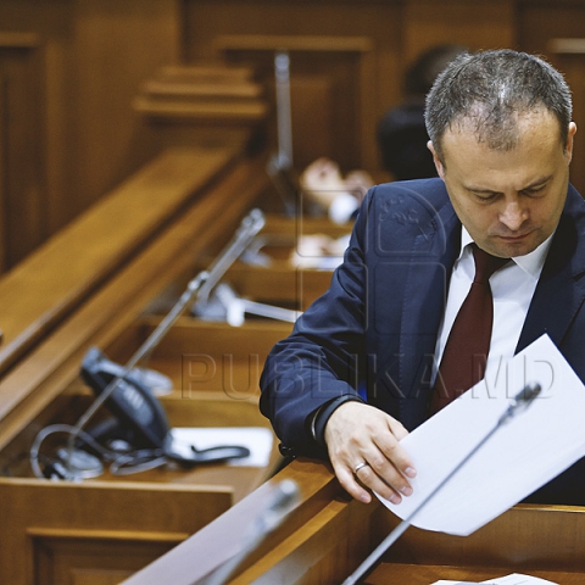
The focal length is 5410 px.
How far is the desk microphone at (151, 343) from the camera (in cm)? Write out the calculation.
Opposite edges: (252, 209), (235, 458)
True size across the view ≈ 29.8 cm
Size in pixels = √((252 - 235)² + (458 - 209)²) = 250 px
Depth = focal length × true size / size in pixels = 5410 × 29.8 / 250 = 644.9 cm
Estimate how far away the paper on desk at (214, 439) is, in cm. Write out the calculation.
Opposite edges: (172, 447), (272, 447)
True size across the view ≈ 12.2 cm
Size in pixels = 272 - 172 = 100 px
Depth = focal length × true size / size in pixels = 5410 × 12.2 / 100 = 660.0 cm
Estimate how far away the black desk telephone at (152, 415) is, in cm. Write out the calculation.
Opposite edges: (86, 352), (245, 458)
True size across the view ≈ 22.9 cm
Size in pixels = √((245 - 86)² + (458 - 352)²) = 191 px
Depth = focal length × true size / size in pixels = 5410 × 22.9 / 191 = 648.6 cm
